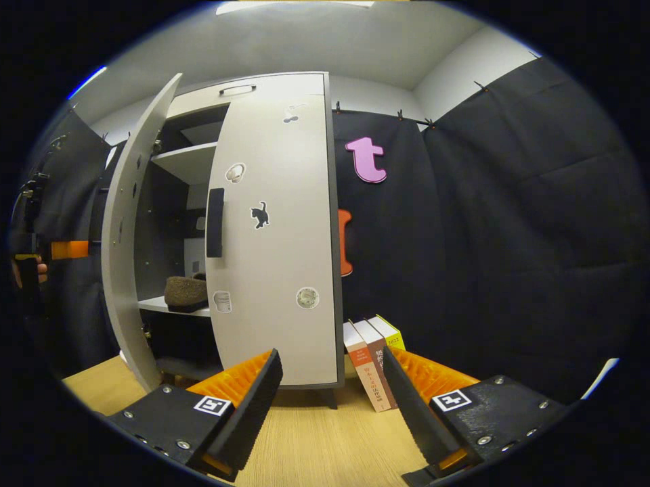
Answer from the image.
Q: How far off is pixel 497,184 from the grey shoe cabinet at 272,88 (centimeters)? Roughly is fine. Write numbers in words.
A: Eighty-seven centimetres.
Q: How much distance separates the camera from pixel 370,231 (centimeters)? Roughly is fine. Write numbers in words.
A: Ninety-three centimetres.
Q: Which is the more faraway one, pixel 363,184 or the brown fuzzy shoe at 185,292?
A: Pixel 363,184.
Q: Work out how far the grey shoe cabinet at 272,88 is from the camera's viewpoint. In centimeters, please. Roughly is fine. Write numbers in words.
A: Forty-five centimetres.
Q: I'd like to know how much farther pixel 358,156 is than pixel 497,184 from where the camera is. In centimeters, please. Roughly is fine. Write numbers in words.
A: Thirty-two centimetres.
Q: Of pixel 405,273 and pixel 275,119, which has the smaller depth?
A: Pixel 275,119.
